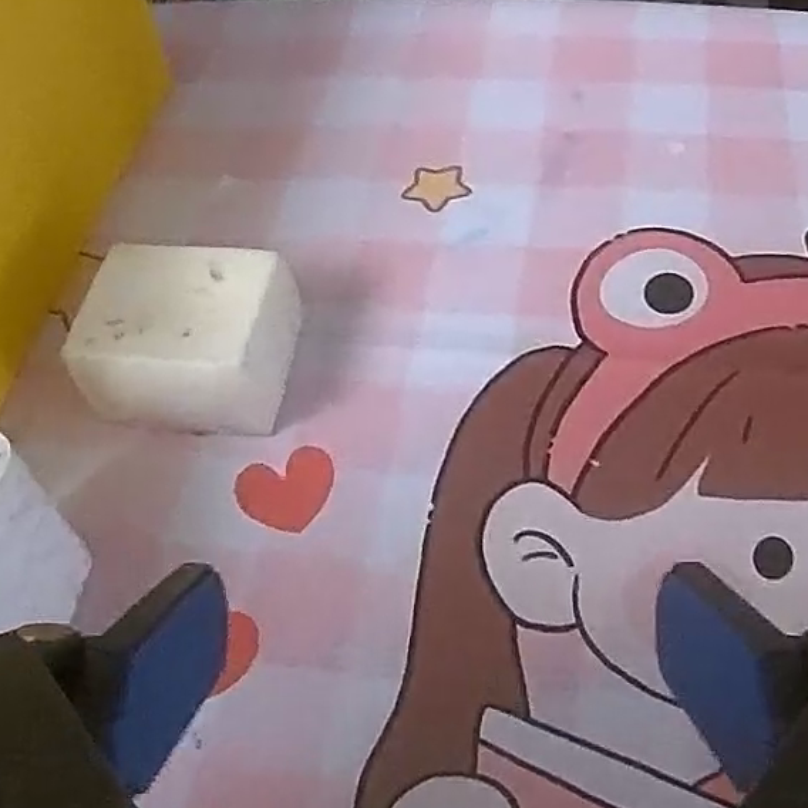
Which half of the frame is the worse place to drop a tool that must not touch the soap, left or right?

left

Would nudging the camera leftward bring the soap closer to the middle of the view?

yes

